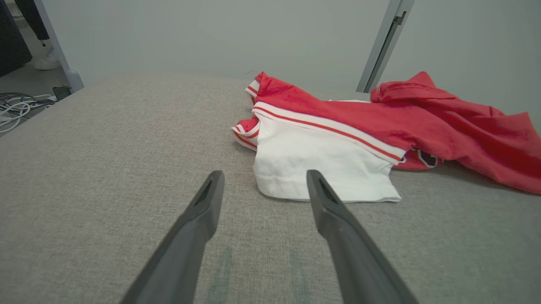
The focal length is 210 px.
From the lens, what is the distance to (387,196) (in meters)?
0.186

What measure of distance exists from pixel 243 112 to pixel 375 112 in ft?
0.539

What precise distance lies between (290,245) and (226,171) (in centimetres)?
8.8

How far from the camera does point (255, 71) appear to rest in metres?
0.660

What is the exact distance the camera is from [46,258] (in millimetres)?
131

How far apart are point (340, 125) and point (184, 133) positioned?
0.564 feet

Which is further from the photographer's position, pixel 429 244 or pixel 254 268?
pixel 429 244

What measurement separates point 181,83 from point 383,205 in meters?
0.354

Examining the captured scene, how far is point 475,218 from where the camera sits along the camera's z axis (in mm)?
183

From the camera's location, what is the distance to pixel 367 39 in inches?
23.64

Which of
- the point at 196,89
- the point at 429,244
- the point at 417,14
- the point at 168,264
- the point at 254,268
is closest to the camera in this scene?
the point at 168,264

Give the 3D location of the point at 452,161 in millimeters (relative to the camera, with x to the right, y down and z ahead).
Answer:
(217, 0, 241)

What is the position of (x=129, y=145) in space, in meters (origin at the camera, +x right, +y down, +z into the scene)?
(-0.147, -0.016, 0.215)

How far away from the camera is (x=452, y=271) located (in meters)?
0.149

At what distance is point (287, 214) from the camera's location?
0.170 m

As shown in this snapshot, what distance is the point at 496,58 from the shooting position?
1.995ft

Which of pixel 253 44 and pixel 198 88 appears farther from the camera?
pixel 253 44

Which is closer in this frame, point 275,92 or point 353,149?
point 353,149

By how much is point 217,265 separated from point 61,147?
0.700 feet

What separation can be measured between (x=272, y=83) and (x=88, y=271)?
23.6cm

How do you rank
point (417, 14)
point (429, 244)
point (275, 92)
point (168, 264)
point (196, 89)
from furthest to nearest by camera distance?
1. point (417, 14)
2. point (196, 89)
3. point (275, 92)
4. point (429, 244)
5. point (168, 264)

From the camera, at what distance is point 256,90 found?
25.7 centimetres

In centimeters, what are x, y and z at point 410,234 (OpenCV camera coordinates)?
(11.4, 6.1, 16.7)
